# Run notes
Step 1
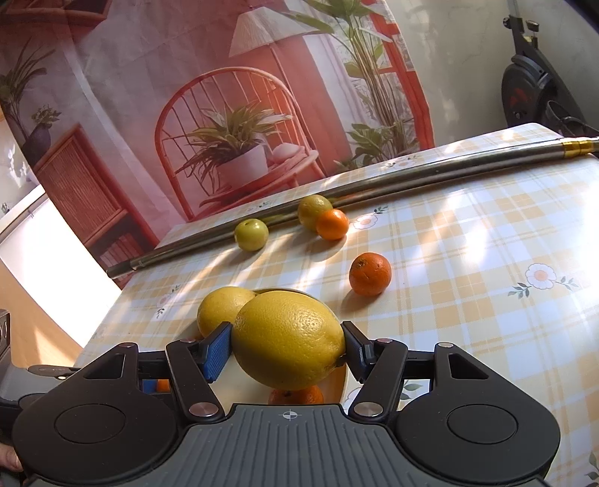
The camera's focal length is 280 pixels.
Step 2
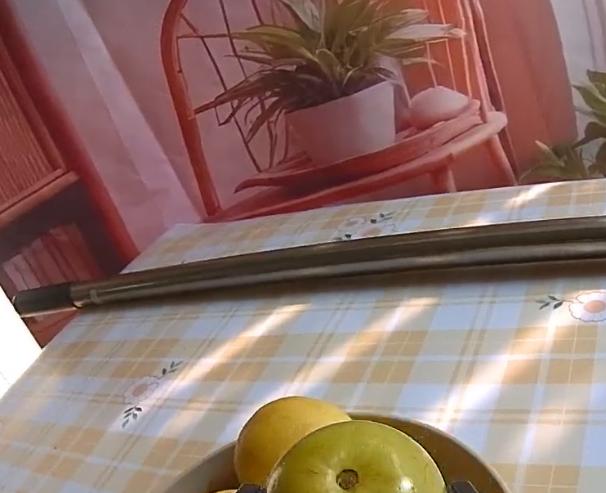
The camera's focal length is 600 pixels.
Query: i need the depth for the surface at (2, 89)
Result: 68.2 centimeters
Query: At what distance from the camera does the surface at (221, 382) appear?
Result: 40.4 centimeters
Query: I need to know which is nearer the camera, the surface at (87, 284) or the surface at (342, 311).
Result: The surface at (342, 311)
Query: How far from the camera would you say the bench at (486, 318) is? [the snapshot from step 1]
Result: 16.6 centimeters
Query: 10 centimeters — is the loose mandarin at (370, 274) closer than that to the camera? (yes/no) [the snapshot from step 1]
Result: No
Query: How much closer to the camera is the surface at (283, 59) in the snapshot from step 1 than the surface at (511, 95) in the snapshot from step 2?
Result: 17.5 centimeters
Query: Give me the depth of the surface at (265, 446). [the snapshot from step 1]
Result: 4.4 centimeters
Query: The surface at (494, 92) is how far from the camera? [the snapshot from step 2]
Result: 79.0 centimeters
